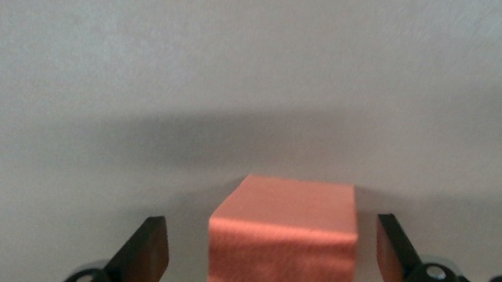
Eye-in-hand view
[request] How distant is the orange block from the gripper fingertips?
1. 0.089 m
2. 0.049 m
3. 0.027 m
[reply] 3
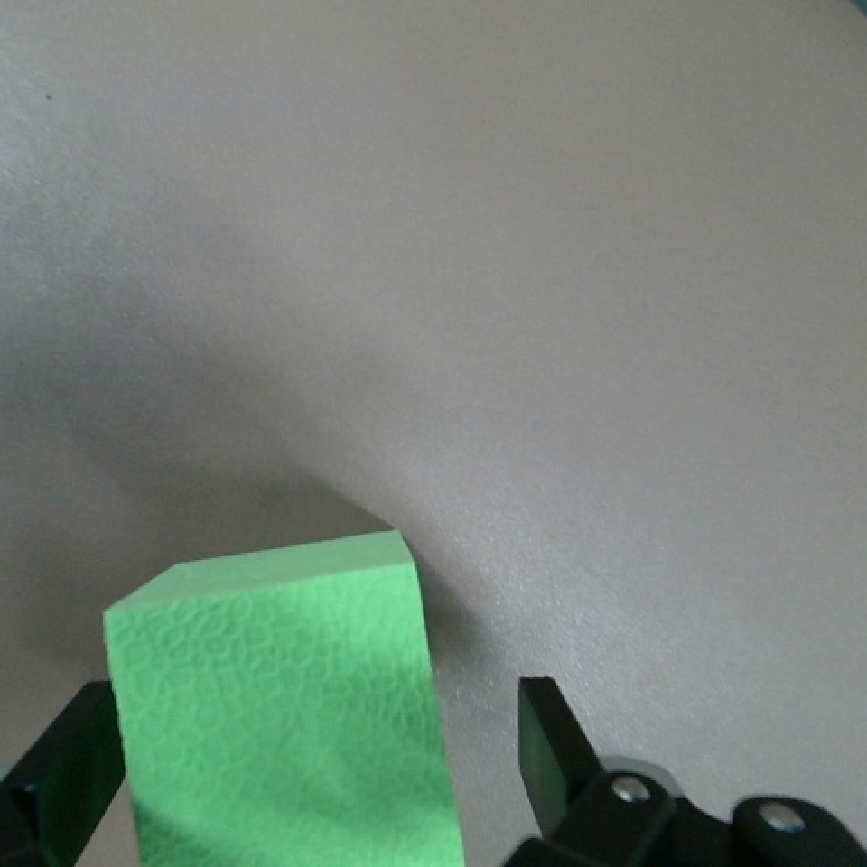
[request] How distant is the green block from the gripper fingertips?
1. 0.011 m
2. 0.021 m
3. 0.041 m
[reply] 3
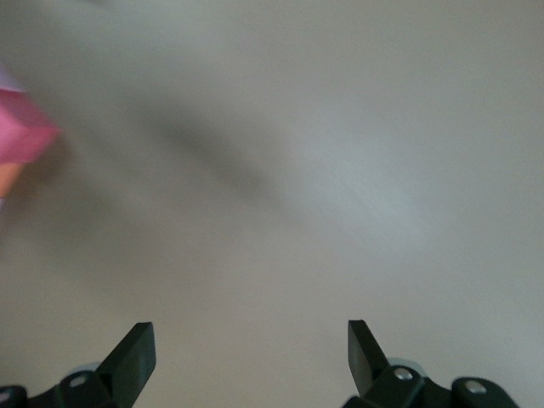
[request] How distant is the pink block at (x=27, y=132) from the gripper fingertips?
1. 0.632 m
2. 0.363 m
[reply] 2
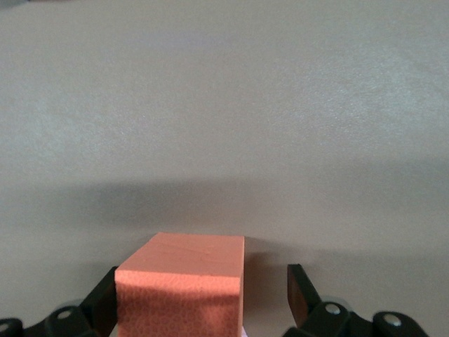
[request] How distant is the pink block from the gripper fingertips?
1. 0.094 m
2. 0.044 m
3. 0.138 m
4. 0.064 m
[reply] 2
